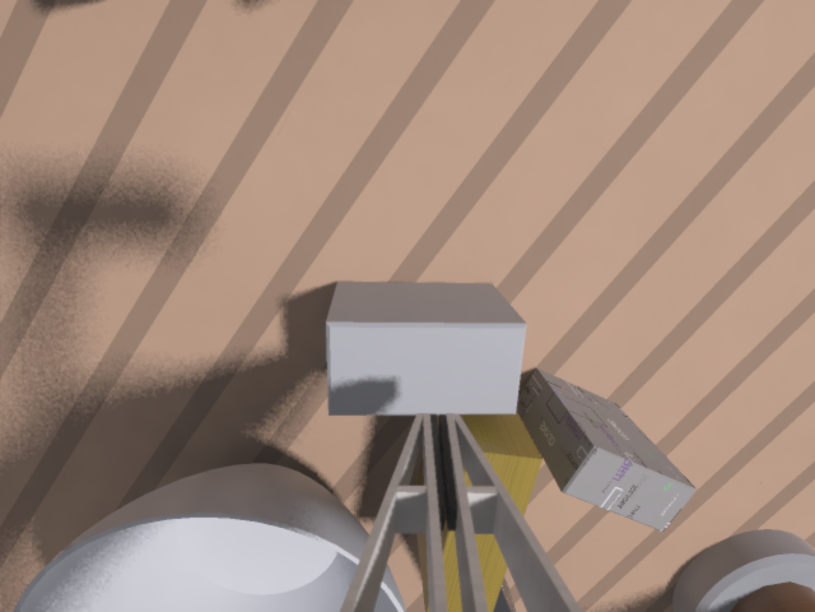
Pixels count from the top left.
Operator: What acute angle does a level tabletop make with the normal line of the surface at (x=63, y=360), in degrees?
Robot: 90
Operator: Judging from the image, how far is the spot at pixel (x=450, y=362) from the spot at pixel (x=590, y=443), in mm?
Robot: 59
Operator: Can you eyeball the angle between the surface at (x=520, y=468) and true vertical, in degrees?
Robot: 90
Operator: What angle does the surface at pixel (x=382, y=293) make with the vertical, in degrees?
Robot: 0
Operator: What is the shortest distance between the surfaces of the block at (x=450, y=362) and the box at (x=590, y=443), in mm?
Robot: 26
